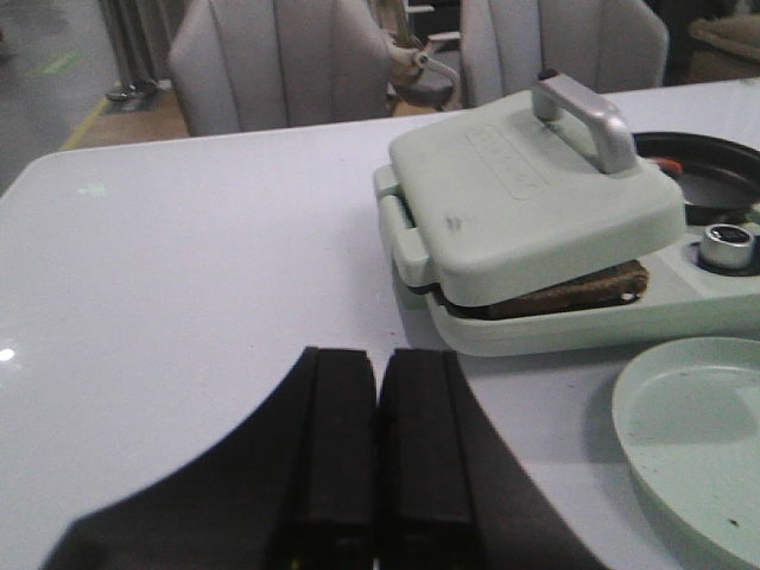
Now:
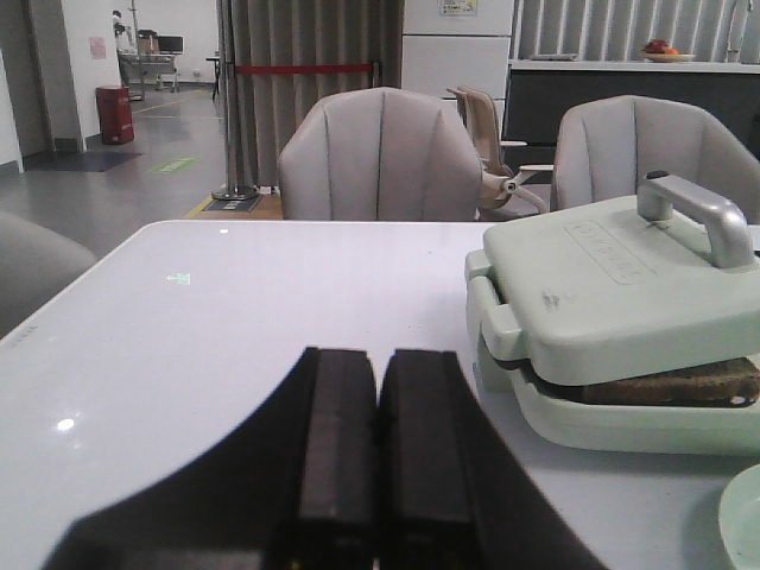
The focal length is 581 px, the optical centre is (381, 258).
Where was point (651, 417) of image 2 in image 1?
[550, 323]
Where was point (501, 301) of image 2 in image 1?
[410, 222]
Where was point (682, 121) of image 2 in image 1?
out of view
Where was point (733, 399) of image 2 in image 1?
[622, 297]
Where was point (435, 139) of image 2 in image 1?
[335, 19]
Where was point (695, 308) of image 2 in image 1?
[584, 220]
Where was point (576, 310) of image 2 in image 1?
[477, 233]
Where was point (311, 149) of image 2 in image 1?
[202, 45]
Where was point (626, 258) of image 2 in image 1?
[523, 168]
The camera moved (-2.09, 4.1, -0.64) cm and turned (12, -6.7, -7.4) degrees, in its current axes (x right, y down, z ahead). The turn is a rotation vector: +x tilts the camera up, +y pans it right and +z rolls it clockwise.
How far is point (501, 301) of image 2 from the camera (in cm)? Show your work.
Match in image 1: (410, 222)
Lens distortion: small
Without the rotation = (410, 222) rotated by (-12, 6.7, 7.4) degrees = (476, 353)
Shift in y = 353 - 301 = 52 px
Pixels from centre = 353 - 258 = 95 px
Depth = (focal length * move down - pixels from centre * move ahead) / shift = (581 * 4.1 - 95 * (-0.64)) / 52 = (2382.1 - (-60.8)) / 52 = 2442.9 / 52 = 47.0 cm
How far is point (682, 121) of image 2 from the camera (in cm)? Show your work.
Match in image 1: out of view, so can't triangulate
Depth ~ 137.6 cm
